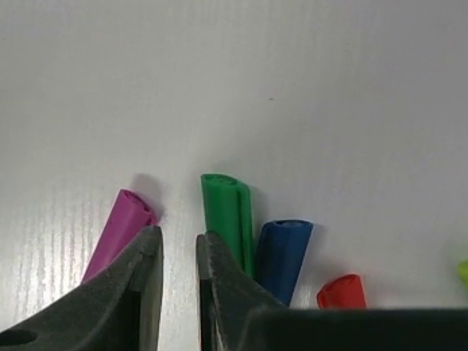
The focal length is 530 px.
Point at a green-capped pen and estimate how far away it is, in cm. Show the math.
Pixel: (224, 195)
Edges: (206, 227), (250, 223)
Size in the image = √((250 − 206)² + (227 − 223)²) = 44 px
Physical size ≈ 1.4 cm
Depth = focal length × physical size ÷ size in the image = 530 × 1.4 ÷ 44 = 16.9 cm
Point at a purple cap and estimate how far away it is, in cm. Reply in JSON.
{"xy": [131, 212], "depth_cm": 16.5}
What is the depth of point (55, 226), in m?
0.18
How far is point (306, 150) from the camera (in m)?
0.16
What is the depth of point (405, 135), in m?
0.16
